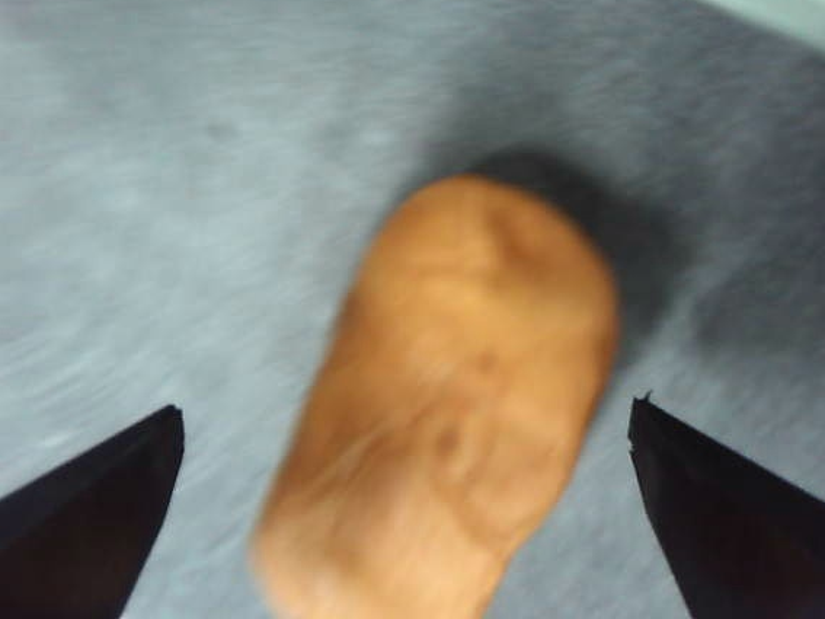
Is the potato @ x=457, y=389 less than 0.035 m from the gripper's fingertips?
Yes

